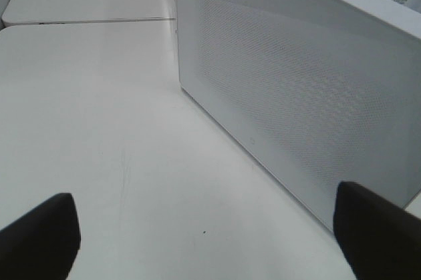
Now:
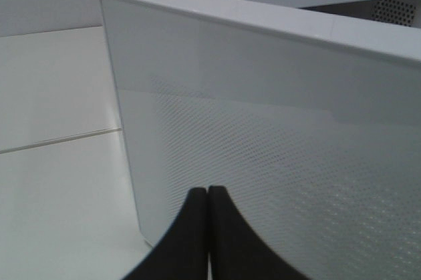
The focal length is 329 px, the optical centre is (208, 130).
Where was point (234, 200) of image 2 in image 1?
[233, 52]
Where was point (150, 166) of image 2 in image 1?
[191, 33]
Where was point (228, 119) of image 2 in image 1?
[234, 2]
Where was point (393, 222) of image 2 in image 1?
[293, 55]
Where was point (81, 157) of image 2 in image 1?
[143, 34]
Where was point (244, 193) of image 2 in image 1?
[238, 47]
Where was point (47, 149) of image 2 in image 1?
[119, 24]
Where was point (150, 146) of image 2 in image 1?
[192, 19]
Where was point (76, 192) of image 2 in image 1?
[139, 56]
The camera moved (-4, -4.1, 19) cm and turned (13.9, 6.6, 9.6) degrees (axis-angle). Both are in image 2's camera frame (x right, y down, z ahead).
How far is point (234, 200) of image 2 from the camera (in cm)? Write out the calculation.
In image 1: (233, 52)
Lens distortion: small
With the camera's turn undone = (233, 52) rotated by (-13.9, -6.6, -9.6) degrees = (188, 133)
Disparity in y = 133 − 200 = -67 px
Pixels from centre = 133 − 130 = 3 px
Depth = (focal length × move down − pixels from centre × move ahead) / disparity = (329 × (-4.1) − 3 × 19) / (-67) = (-1348.9 − 57) / (-67) = -1405.9 / (-67) = 21.0 cm
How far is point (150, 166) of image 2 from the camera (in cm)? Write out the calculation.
In image 1: (191, 33)
Lens distortion: small
With the camera's turn undone = (191, 33) rotated by (-13.9, -6.6, -9.6) degrees = (145, 122)
Disparity in y = 122 − 166 = -44 px
Pixels from centre = 122 − 130 = -8 px
Depth = (focal length × move down − pixels from centre × move ahead) / disparity = (329 × (-4.1) − (-8) × 19) / (-44) = (-1348.9 − (-152)) / (-44) = -1196.9 / (-44) = 27.2 cm
